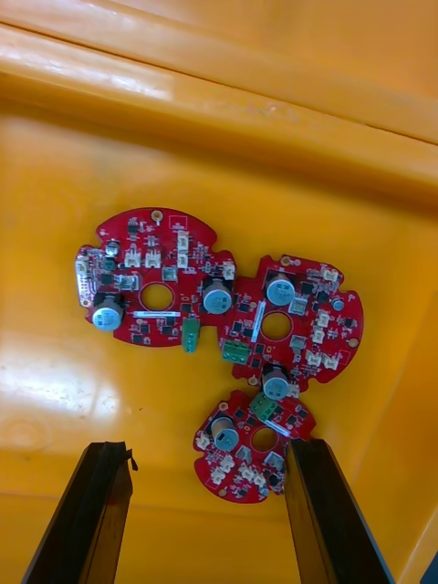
> depth from camera for the spot at (419, 231)
A. 36.4 cm
B. 22.2 cm
C. 59.7 cm
B
> depth from camera for the spot at (65, 410)
A. 11.4 cm
B. 24.3 cm
B
> depth from camera for the spot at (36, 107)
A. 33.7 cm
B. 18.2 cm
B
> depth from camera for the spot at (15, 286)
A. 21.4 cm
B. 94.5 cm
C. 45.0 cm
A
